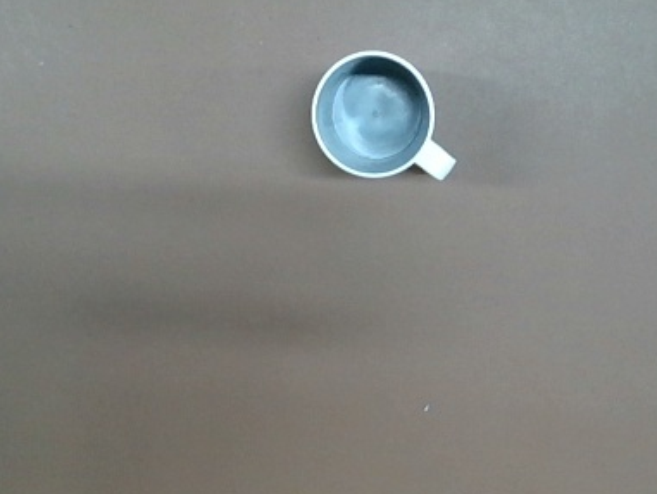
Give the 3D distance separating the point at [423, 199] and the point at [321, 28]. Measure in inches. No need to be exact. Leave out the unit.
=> 6
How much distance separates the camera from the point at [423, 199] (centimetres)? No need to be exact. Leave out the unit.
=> 56
